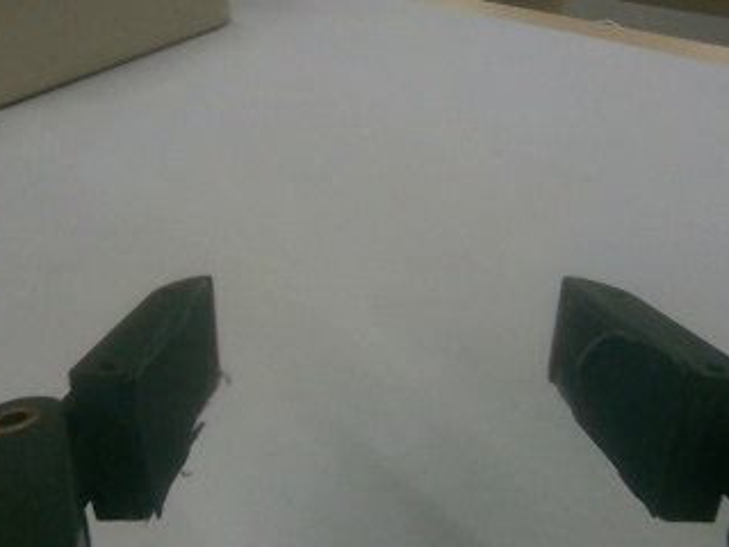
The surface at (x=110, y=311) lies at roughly 21cm from the camera.
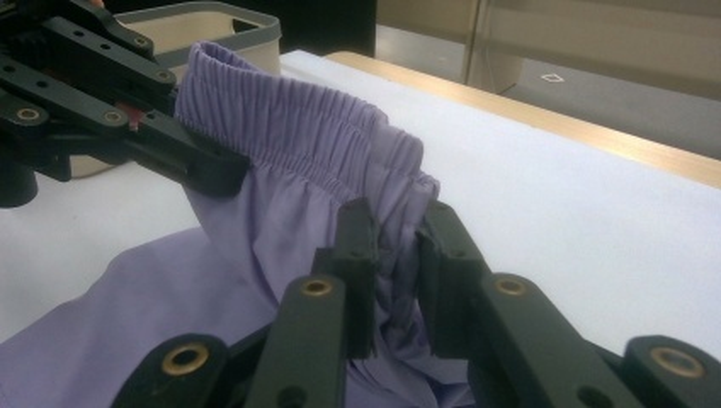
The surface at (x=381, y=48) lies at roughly 273cm from the camera.
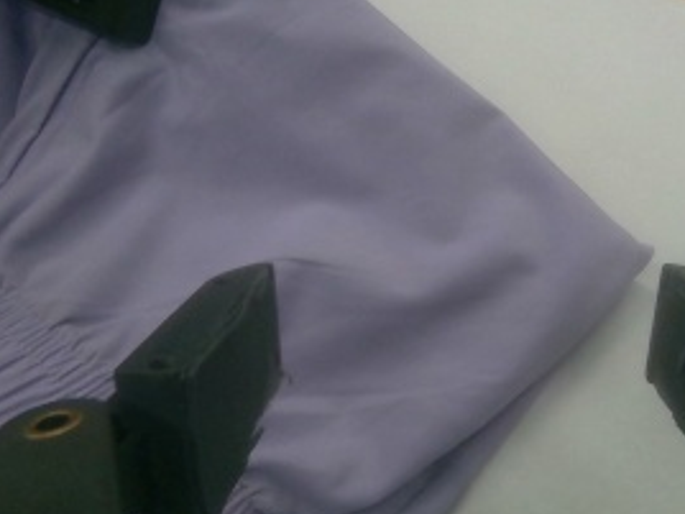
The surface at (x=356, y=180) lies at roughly 21cm from the camera.
